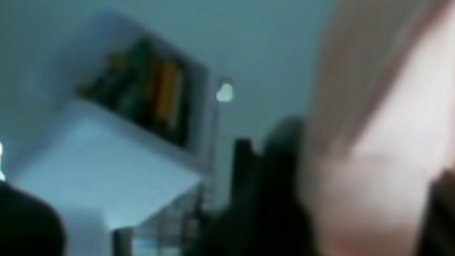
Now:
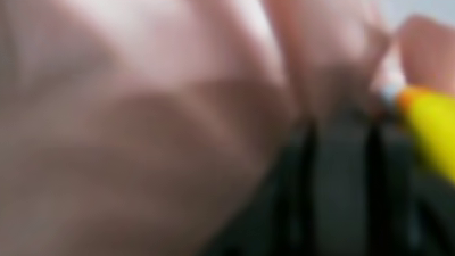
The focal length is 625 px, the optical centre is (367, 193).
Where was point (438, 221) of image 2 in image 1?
on the gripper
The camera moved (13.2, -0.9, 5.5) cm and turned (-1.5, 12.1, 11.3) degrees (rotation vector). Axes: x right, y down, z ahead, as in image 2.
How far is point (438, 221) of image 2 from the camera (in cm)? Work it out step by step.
In image 1: it moves with the camera, so can't triangulate
Estimated depth ≈ 9.0 cm
